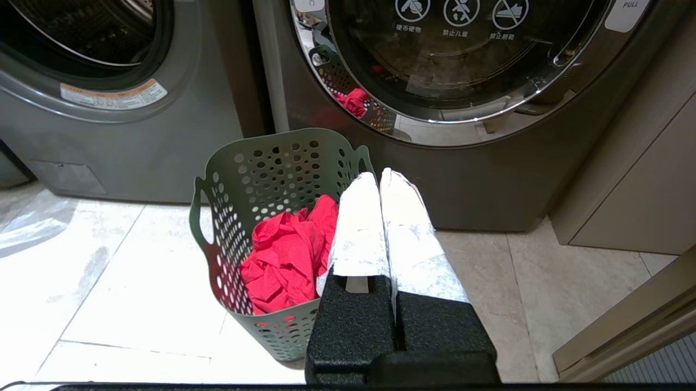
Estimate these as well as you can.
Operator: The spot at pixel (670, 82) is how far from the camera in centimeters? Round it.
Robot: Estimated at 60 cm.
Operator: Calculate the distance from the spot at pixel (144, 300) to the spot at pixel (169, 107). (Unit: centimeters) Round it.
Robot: ~43 cm
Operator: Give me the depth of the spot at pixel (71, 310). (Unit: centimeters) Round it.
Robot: I'd say 77 cm.
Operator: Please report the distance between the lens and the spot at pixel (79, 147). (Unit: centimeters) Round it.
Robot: That's 83 cm.
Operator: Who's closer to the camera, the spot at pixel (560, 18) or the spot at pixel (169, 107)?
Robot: It looks like the spot at pixel (560, 18) is nearer.
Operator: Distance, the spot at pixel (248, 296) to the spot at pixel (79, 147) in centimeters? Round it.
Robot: It comes to 55 cm.
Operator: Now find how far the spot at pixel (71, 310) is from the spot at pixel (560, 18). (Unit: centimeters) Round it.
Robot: Somewhere around 108 cm.
